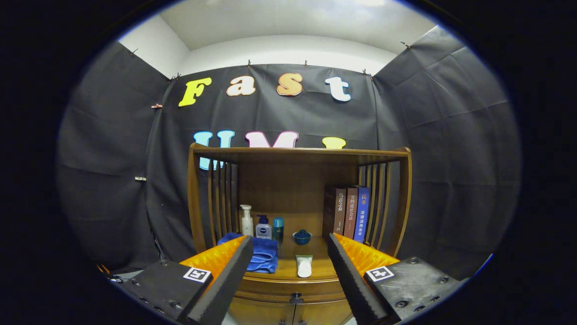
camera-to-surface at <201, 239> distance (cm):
32.8
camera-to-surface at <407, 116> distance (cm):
83.8
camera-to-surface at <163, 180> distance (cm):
91.6
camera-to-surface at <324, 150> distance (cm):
33.6
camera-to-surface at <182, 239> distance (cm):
89.4
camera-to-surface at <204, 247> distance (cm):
33.1
